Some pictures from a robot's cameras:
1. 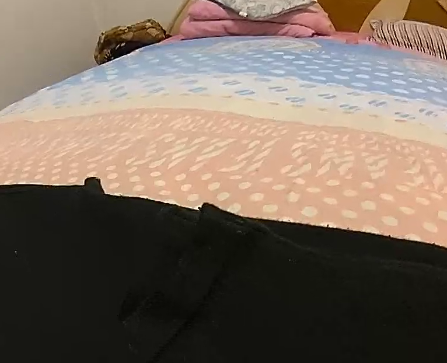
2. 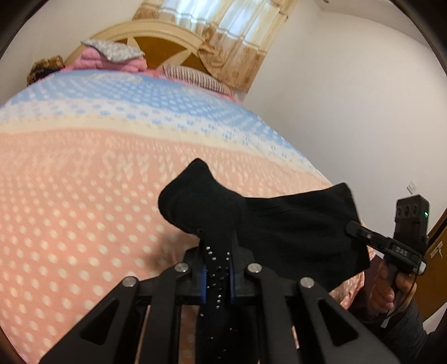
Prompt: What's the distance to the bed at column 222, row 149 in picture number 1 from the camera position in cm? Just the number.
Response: 33.5

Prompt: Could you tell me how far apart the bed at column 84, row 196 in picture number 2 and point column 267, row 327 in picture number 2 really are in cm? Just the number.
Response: 24.5

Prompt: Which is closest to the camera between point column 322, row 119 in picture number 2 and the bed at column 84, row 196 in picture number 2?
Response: bed at column 84, row 196 in picture number 2

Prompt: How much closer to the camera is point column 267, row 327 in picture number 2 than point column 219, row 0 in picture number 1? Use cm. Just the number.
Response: 128.7

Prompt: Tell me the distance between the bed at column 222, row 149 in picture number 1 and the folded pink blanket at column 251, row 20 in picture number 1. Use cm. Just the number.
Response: 116.8

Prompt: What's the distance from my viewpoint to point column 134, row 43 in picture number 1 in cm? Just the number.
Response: 171.8

